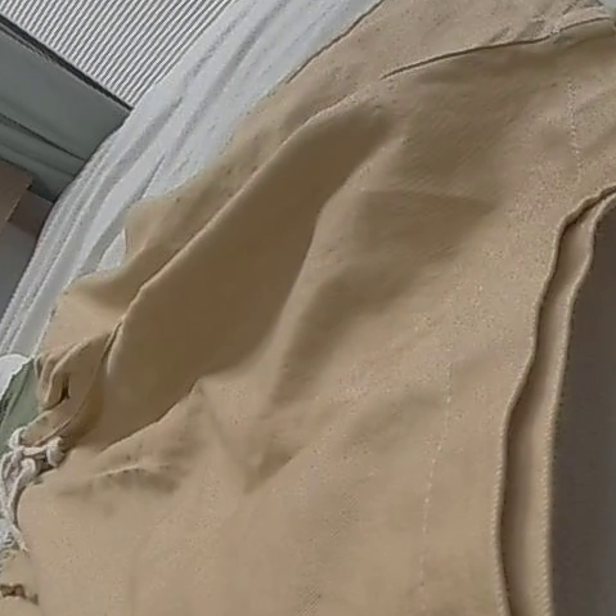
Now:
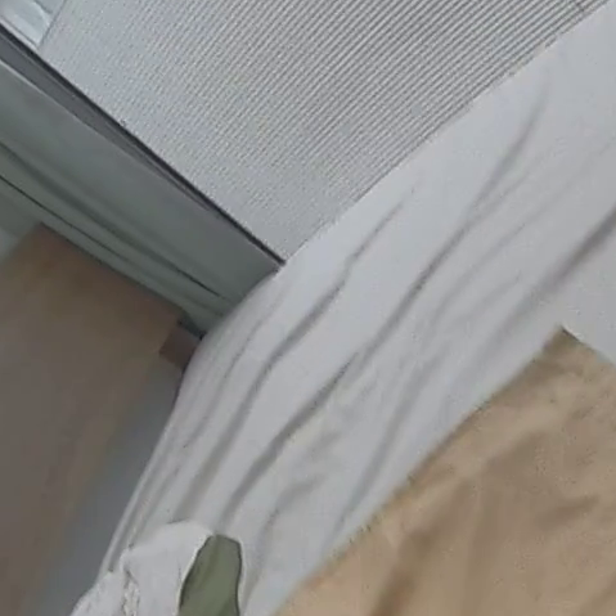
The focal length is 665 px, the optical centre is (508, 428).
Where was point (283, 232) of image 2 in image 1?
[137, 81]
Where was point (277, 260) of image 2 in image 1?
[128, 108]
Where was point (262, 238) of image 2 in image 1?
[116, 91]
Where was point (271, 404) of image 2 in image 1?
[102, 227]
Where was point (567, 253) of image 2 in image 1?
out of view
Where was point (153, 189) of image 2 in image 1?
out of view
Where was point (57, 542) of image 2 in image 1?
out of view
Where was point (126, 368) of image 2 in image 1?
out of view
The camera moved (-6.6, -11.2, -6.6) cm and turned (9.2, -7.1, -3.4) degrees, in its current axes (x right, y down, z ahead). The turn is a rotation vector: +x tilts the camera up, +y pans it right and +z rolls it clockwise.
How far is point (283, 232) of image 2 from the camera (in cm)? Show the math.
Match in image 1: (137, 81)
Lens distortion: too large to triangulate
Estimated depth ≈ 137.9 cm
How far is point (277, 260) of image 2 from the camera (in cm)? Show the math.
Match in image 1: (128, 108)
Lens distortion: too large to triangulate
Estimated depth ≈ 141.5 cm
